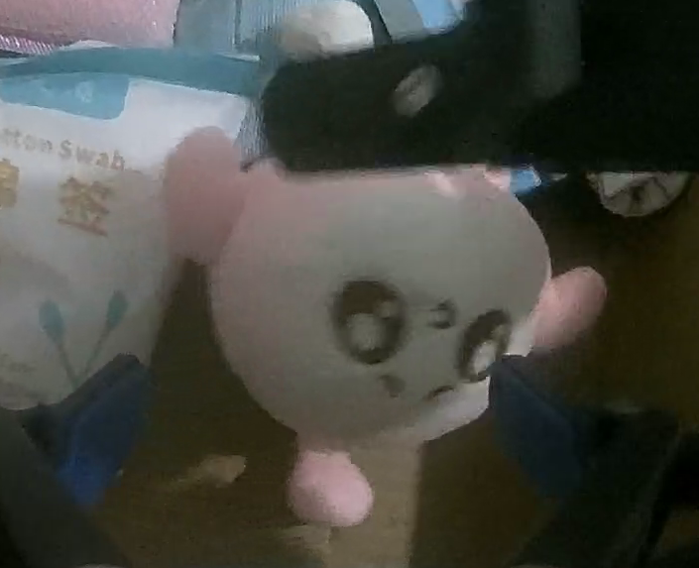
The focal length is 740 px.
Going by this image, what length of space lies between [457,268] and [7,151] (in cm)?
12.2

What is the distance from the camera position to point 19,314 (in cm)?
17.9

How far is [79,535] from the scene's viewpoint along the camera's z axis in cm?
7.1

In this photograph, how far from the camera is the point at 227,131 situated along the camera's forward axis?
200mm

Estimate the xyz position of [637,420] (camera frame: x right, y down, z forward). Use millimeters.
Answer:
(42, 20, 101)

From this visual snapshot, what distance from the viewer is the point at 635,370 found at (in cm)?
23.2

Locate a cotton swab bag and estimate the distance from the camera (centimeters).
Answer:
(45, 235), 18.1 centimeters

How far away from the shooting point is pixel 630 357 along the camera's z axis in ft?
0.773

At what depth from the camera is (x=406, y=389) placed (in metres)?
0.163

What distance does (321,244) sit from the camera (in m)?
0.157

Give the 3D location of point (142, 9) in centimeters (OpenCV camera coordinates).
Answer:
(-6.7, -8.7, 22.0)

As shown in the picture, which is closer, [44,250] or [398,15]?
[44,250]

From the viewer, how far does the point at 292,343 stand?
0.164 metres

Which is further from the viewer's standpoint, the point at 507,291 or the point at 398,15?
the point at 398,15

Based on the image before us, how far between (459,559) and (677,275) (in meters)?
0.115

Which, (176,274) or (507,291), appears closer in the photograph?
(507,291)

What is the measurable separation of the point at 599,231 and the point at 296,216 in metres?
0.141

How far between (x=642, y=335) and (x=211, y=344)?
13.9 centimetres
